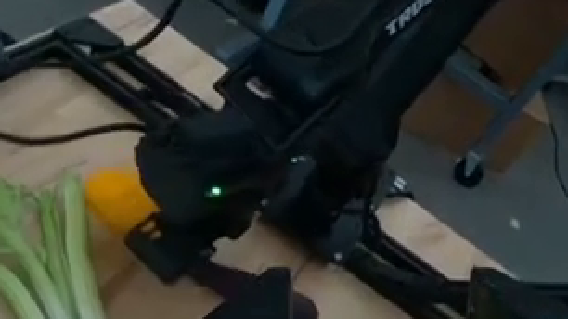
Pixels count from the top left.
Which is farther from the spot the photo was taken from, the spot at pixel x=548, y=21 or the fruit at x=119, y=199? Answer: The spot at pixel x=548, y=21
What's the distance to the spot at pixel x=372, y=43 from the camera position? Roughly is fine. Answer: 44 centimetres
Next, the distance between the spot at pixel x=180, y=173 and the fruit at x=119, y=199. Roughly is fine. Answer: 19 centimetres
Give me the range from the camera to the spot at pixel x=188, y=134. Roughly is fine. Answer: 43 centimetres
For this image, determine the depth of the spot at pixel x=193, y=145. Roughly is fine. Answer: 42 centimetres
What is the true 3D distance from the spot at pixel x=349, y=86 to the spot at pixel x=188, y=134? Roughly is fine. Answer: 12 centimetres
the spot at pixel x=180, y=173 further than 30 centimetres from cam Answer: Yes
I'm trying to tell which is farther from the camera, the spot at pixel x=75, y=160 or the spot at pixel x=349, y=86. Answer: The spot at pixel x=75, y=160
